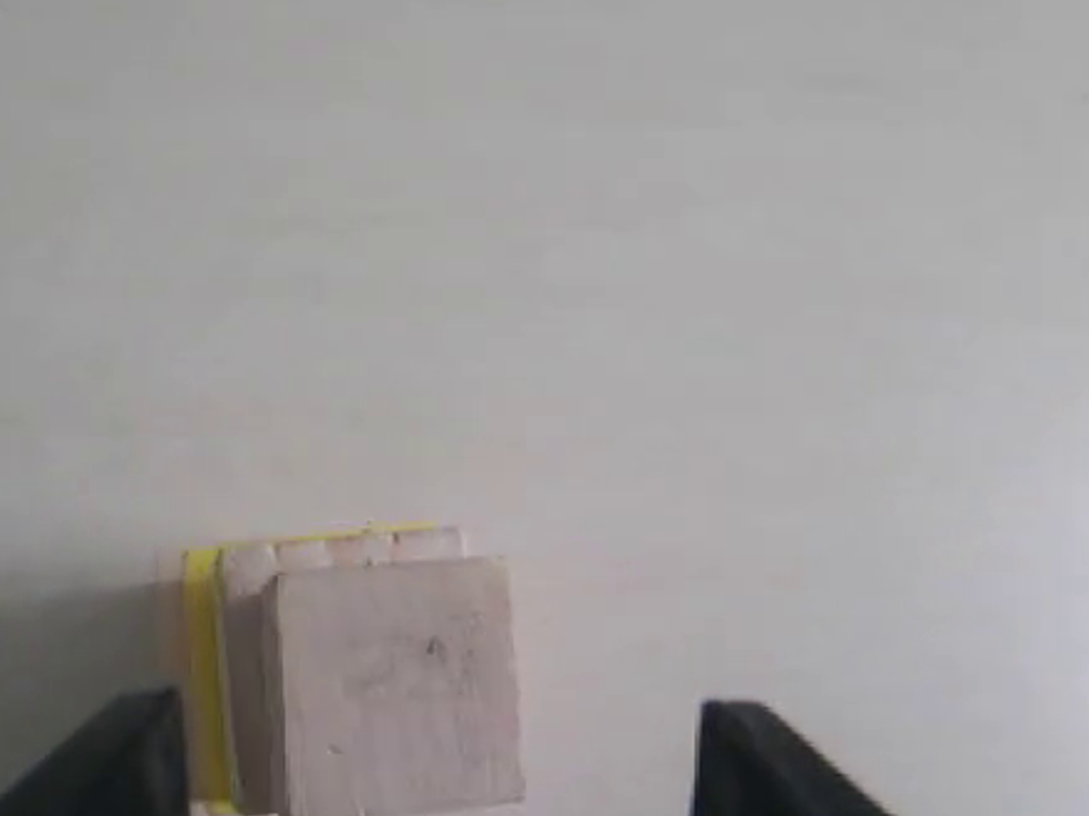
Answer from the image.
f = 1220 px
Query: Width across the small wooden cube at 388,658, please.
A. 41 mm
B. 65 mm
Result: A
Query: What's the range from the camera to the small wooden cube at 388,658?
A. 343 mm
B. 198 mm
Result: B
